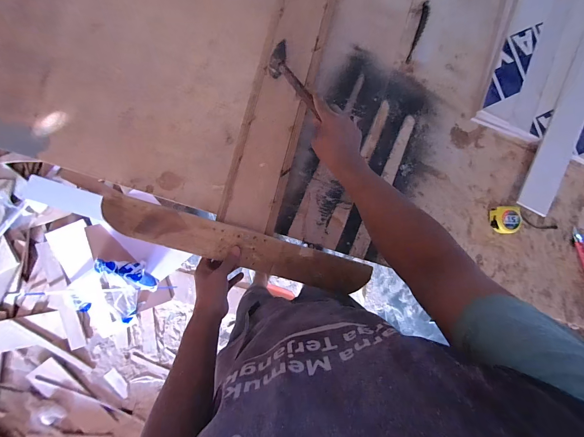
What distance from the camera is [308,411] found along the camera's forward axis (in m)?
0.230

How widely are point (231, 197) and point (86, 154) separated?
0.306 metres

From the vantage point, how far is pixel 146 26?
22.74 inches

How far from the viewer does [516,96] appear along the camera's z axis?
666mm

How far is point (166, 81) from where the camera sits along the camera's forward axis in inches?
22.99

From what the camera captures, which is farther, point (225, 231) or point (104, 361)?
point (104, 361)

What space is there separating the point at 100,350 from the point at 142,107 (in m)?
1.300

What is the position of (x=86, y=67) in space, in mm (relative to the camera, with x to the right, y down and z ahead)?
(-423, -312, 555)

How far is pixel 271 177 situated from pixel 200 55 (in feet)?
1.043

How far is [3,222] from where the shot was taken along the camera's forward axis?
3.795 feet

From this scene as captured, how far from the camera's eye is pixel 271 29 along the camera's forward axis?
1.904 ft

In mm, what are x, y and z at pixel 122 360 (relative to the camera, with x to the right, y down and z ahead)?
(-826, 693, 1313)

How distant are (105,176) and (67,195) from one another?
953 mm

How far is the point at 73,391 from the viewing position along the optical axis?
4.218 feet

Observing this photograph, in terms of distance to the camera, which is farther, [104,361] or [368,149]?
[104,361]

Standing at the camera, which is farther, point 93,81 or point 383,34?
point 383,34

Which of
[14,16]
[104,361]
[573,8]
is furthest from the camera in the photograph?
[104,361]

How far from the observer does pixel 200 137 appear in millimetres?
595

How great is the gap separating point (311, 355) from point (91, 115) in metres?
0.630

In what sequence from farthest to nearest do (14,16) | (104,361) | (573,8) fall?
1. (104,361)
2. (573,8)
3. (14,16)

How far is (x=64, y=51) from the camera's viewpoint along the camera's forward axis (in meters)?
0.548

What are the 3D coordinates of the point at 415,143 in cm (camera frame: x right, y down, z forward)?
(30.2, -18.4, 65.7)

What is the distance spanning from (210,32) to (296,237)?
49.8 centimetres
